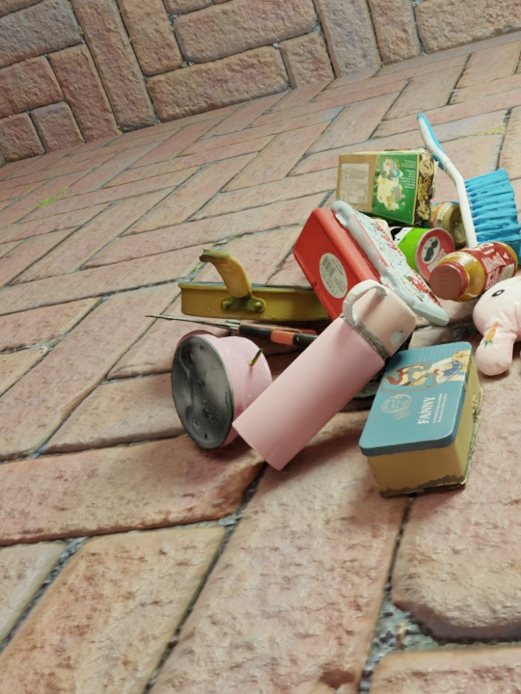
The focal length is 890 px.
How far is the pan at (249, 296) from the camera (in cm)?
102.8
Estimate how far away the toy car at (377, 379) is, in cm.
97.0
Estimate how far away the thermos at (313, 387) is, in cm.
84.4
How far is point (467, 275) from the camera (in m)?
0.986
